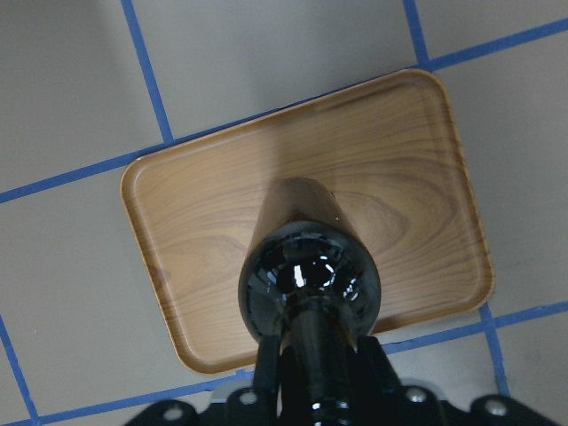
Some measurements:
Q1. At what distance from the camera does the bottle @ (311, 280) appear? [inches]
A1. 7.5

Q2. tcp to the tray @ (390, 177) along the approach axis, how far
[inches]
A2. 8.7

Q3. For the next grasp on the tray @ (390, 177), shift left or shift right?
A3. right

Q4. Vertically, in the tool's frame, how far is it from the tool tip's line to the bottle @ (311, 280)? [inches]
A4. 0.9 up

Q5. how much up/down does the arm need to go, in the tool frame, to face the tray @ (390, 177) straight on
[inches]
A5. 2.7 up

